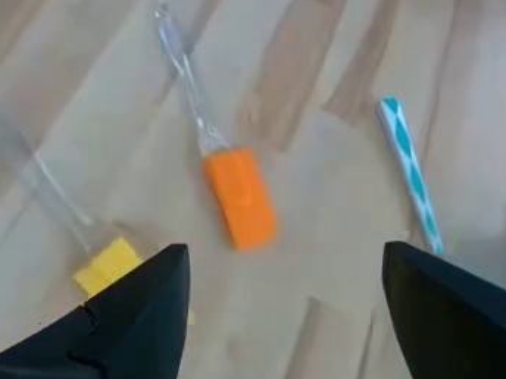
Would the tool's pointing direction hit within 3.1 cm of the orange spatula? Return a boolean.
=> False
How much more must the gripper move forward for its fingers to be level with the orange spatula?
=> 17.4 cm.
